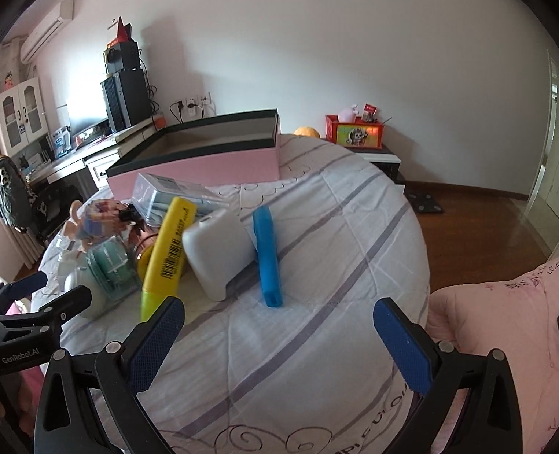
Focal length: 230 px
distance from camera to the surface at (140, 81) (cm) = 101.9
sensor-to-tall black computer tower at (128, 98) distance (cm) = 94.1
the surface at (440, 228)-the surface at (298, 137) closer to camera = surface at (298, 137)
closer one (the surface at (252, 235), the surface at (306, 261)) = surface at (306, 261)
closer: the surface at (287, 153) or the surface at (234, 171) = surface at (234, 171)
